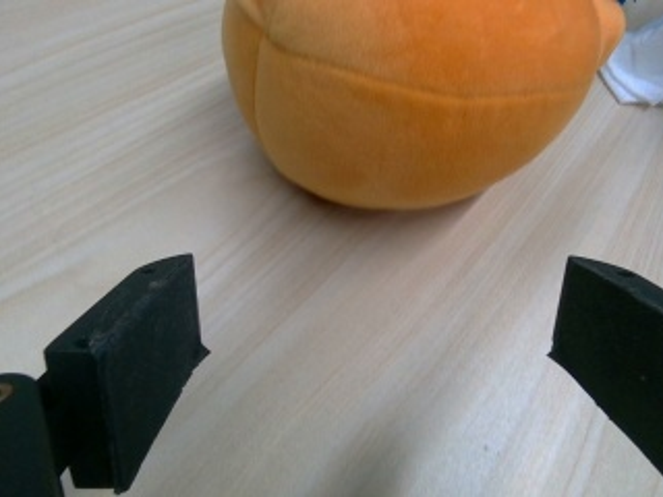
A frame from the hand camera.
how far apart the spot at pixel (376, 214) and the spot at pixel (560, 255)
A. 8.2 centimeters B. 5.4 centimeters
A. 8.2 centimeters
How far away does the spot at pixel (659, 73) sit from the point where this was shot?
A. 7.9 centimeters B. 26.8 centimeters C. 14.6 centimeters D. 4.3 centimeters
B. 26.8 centimeters
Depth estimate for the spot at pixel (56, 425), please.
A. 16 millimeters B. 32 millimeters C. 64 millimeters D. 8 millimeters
C. 64 millimeters
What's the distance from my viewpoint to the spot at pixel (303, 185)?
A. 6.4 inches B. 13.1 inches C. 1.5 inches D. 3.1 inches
A. 6.4 inches
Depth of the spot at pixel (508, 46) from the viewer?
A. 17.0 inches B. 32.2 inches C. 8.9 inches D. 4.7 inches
D. 4.7 inches
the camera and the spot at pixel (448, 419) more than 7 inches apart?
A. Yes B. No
B. No
